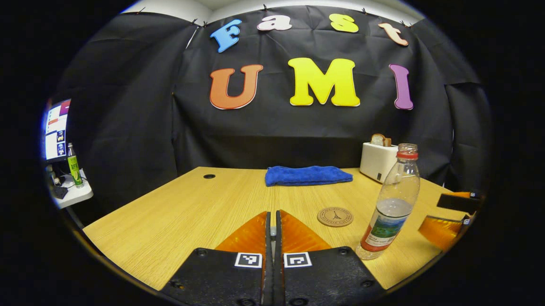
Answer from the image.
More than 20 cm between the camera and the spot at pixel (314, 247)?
No.
